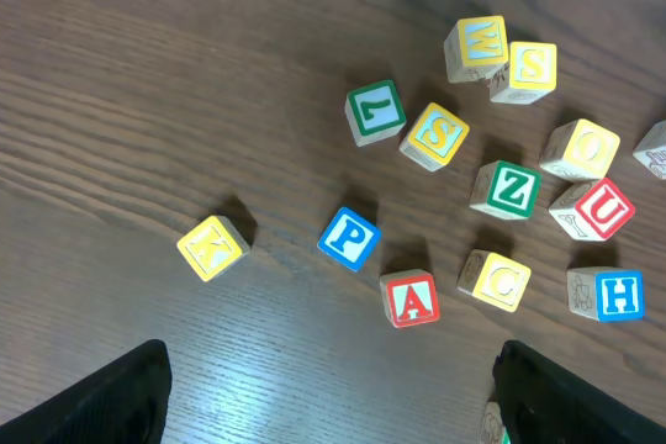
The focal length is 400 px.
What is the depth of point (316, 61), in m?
0.278
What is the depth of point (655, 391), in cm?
28.0
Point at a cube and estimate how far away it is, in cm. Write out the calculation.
Pixel: (440, 130)
Edge pixels: (414, 125), (455, 152)
Apparent span = sqrt((455 - 414)^2 + (152 - 125)^2) = 49 px
Actual span: about 3.0 cm
Distance from the camera = focal length * actual span / apparent span = 400 * 3.0 / 49 = 24.5 cm
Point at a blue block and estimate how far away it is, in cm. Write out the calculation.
Pixel: (618, 284)
Edge pixels: (618, 272), (621, 320)
Apparent span = sqrt((621 - 618)^2 + (320 - 272)^2) = 48 px
Actual span: about 3.0 cm
Distance from the camera = focal length * actual span / apparent span = 400 * 3.0 / 48 = 25.0 cm
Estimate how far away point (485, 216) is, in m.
0.279
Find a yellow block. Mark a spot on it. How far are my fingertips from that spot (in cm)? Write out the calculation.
Where the fingertips would meet: at (325, 364), depth: about 9.5 cm
Yellow block: at (501, 285), depth: about 24.8 cm
Forward = object depth - fingertip depth = 24.8 - 9.5 = 15.3 cm
Right of the fingertips: about 10.8 cm
Down from the fingertips: about 0.6 cm
Total distance = sqrt(forward^2 + right^2 + down^2) = sqrt(15.3^2 + 10.8^2 + 0.6^2) = 18.7 cm
